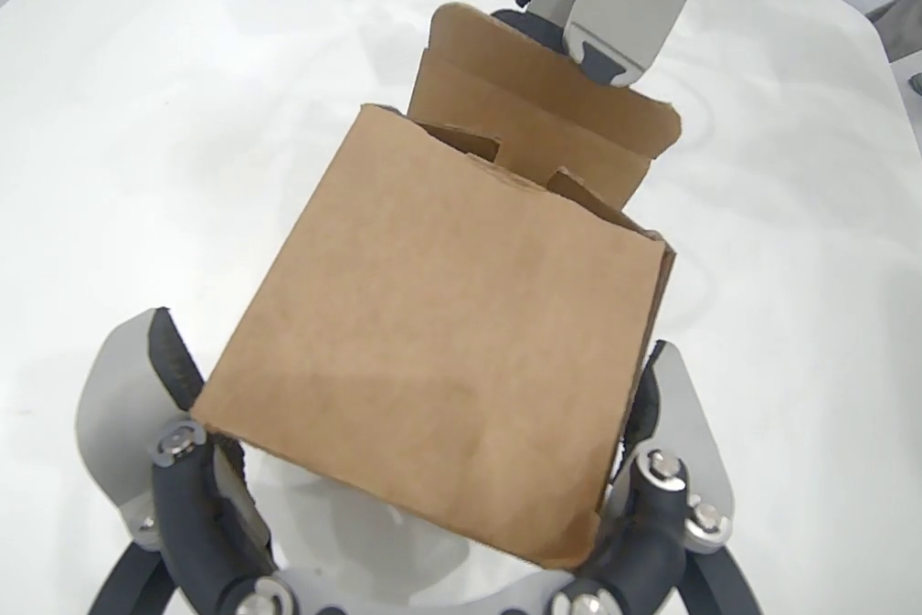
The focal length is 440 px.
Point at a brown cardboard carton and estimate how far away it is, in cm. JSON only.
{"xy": [442, 339], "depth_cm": 9.4}
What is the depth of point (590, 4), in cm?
9.7
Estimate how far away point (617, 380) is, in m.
0.096
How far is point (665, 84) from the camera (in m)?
0.275
